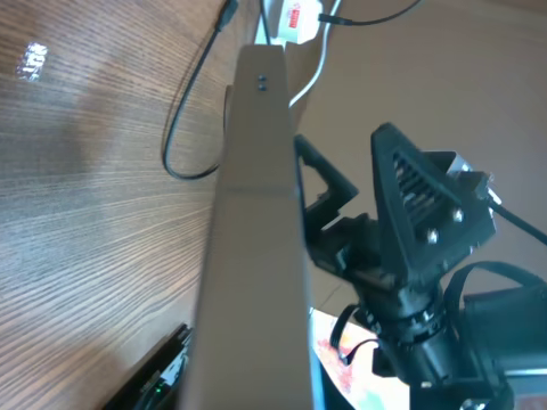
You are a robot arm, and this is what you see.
So how far away from us is the point at [221, 295] in this picture? Round it. Answer: 6 cm
If I'm looking through this camera, how far away is the point at [96, 39]? Round it. Answer: 20 cm
Report the depth value at the point at [223, 284]. Round it. Answer: 7 cm
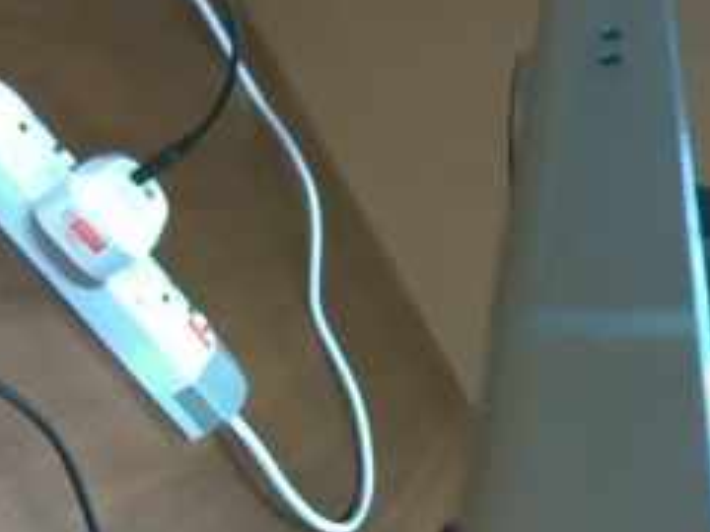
So how far away from us is the point at [433, 273] in this picture? Round it. Answer: 97 cm
If I'm looking through this camera, how far away is the point at [386, 45]? Round it. Answer: 96 cm
Report the depth value at the point at [309, 356]. Round it. Answer: 73 cm
